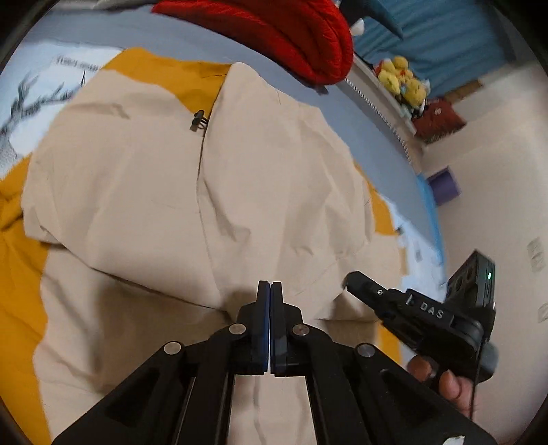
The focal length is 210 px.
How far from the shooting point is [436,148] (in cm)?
103.4

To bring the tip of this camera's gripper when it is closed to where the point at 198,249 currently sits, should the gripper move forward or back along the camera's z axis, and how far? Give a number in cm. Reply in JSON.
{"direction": "forward", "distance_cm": 3.5}

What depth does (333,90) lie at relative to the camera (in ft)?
2.05

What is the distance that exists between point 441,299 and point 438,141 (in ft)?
3.49

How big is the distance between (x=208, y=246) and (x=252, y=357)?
0.12 m

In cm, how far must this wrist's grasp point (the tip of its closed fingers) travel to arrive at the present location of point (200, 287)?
6.4

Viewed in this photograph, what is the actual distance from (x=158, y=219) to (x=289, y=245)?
0.423 feet

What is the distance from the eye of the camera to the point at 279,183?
9.10 inches

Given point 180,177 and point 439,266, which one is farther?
point 439,266

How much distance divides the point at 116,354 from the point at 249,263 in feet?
0.45

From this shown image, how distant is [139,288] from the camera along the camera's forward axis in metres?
0.13

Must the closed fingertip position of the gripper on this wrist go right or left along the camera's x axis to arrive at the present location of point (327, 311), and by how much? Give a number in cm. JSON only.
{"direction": "right", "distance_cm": 6.3}

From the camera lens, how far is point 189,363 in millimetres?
60

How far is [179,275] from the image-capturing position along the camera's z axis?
0.492 feet

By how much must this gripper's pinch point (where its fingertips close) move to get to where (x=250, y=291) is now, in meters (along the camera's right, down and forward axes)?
(-0.019, 0.017, 0.049)

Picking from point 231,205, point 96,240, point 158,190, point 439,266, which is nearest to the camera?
point 96,240

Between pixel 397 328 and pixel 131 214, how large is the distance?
258 mm

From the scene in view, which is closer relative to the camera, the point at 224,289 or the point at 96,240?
the point at 96,240

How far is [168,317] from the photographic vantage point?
0.14 metres

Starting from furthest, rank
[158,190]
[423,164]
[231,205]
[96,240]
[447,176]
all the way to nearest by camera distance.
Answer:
1. [423,164]
2. [447,176]
3. [231,205]
4. [158,190]
5. [96,240]

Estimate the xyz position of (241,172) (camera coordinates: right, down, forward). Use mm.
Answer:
(-31, -61, 203)

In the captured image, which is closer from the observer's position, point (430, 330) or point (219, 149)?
point (430, 330)

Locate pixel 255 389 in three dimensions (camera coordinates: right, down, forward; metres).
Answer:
(-0.015, 0.142, 0.151)

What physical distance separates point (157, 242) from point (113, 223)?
0.127ft

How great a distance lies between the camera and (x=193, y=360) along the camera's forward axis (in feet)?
0.20

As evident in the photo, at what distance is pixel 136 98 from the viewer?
0.15 m

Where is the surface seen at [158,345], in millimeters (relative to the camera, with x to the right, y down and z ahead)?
(-84, 83, 122)
